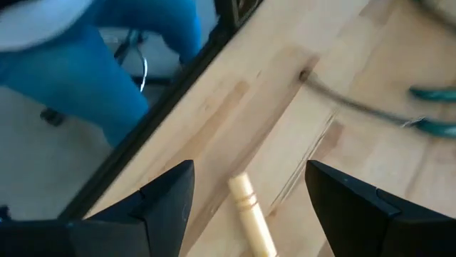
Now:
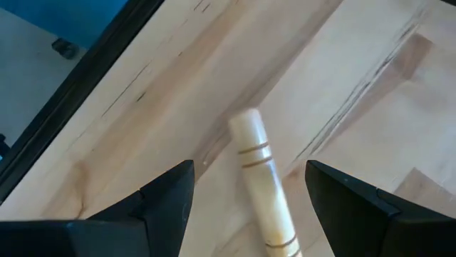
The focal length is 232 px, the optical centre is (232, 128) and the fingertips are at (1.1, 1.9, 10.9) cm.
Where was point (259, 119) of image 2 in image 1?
[248, 178]
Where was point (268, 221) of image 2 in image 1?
[258, 245]
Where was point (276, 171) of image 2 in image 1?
[261, 211]
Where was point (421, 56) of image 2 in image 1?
[339, 133]
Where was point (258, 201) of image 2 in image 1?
[251, 232]
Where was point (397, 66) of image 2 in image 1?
[327, 140]
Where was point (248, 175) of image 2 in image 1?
[243, 216]
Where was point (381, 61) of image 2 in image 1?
[317, 137]
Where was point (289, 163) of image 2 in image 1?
[268, 207]
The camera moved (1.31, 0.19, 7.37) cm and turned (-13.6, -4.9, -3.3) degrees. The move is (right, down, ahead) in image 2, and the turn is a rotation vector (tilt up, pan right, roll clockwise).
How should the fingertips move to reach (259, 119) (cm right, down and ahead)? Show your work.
In image 1: (248, 178)
Lens distortion: small
Without the rotation = (248, 178) rotated by (13.6, 4.9, 3.3) degrees = (266, 124)
Shift in x = 266 − 259 = 7 px, too small to triangulate
Depth ≈ 13.0 cm
Right of the camera = (x − centre x) × depth / focal length = (259 − 232) × 13.0 / 232 = 1.5 cm
Down from the camera = (y − centre y) × depth / focal length = (119 − 128) × 13.0 / 232 = -0.5 cm
Offset = (right, down, depth) − fingertips = (1.5, -0.5, 13.0) − (1.1, 1.9, 10.9) = (0.4, -2.4, 2.1) cm
If I closed now, would that point be between the fingertips? no
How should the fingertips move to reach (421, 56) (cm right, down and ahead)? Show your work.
In image 1: (339, 133)
Lens distortion: small
Without the rotation = (339, 133) rotated by (13.6, 4.9, 3.3) degrees = (368, 83)
Shift in x = 368 − 421 = -53 px
Pixels from centre = 368 − 232 = 136 px
Depth = (focal length × move right − pixels from centre × move ahead) / shift = (232 × 1.31 − 136 × 7.37) / (-53) = (303.92 − 1002.32) / (-53) = -698.4 / (-53) = 13.2 cm
Right of the camera ≈ 10.9 cm
Down from the camera ≈ -4.2 cm
Offset = (right, down, depth) − fingertips = (10.9, -4.2, 13.2) − (1.1, 1.9, 10.9) = (9.8, -6.1, 2.3) cm
If I closed now, would that point be between the fingertips? no
